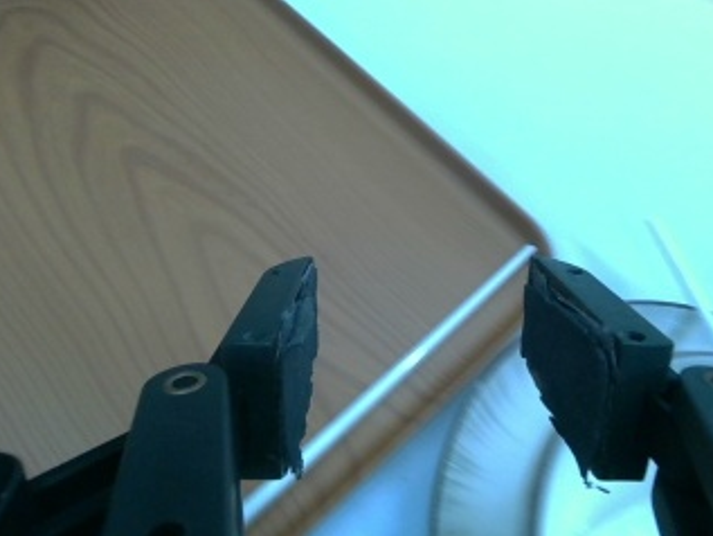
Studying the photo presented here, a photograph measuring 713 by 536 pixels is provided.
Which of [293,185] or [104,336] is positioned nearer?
[104,336]

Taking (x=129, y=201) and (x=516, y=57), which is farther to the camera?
(x=516, y=57)

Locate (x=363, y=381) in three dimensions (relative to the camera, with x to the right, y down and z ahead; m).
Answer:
(0.003, 0.049, 0.210)

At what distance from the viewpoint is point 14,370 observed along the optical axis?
0.215 meters

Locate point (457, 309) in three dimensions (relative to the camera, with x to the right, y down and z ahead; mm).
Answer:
(47, 19, 222)

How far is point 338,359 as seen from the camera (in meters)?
0.214

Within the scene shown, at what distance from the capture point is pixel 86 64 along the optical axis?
0.944ft

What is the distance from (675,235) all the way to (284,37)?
0.806 ft

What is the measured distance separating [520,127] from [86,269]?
0.772 ft

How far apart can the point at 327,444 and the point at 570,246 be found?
0.493ft

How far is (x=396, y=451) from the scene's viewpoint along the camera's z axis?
0.198 meters

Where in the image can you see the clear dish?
(531, 447)

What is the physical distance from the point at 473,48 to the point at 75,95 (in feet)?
0.761

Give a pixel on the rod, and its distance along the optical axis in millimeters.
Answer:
(432, 336), 216 millimeters

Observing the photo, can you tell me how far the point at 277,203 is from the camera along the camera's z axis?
0.247 m

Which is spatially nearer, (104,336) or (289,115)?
(104,336)

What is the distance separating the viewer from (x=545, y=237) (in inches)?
8.92

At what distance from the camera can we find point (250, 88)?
0.279 meters

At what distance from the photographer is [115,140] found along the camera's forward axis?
10.42 inches
